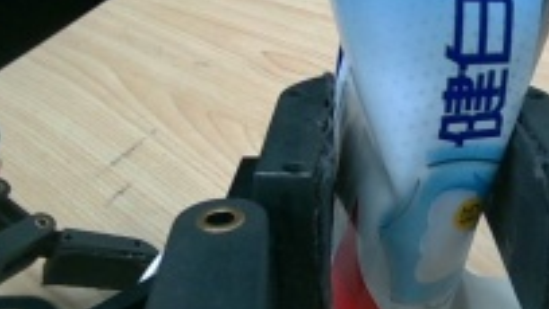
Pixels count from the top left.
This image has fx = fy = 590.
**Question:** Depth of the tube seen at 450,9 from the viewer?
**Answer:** 7.0 centimetres

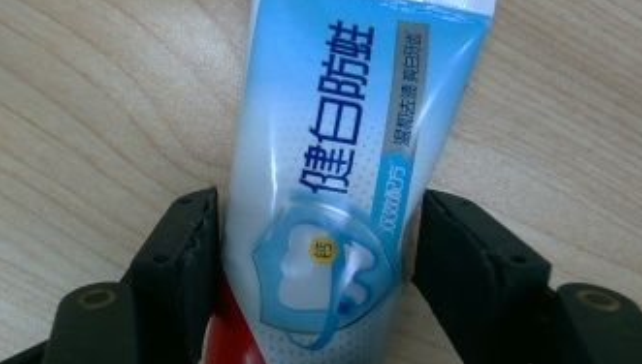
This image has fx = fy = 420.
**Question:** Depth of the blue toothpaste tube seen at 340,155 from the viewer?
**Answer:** 9.0 centimetres

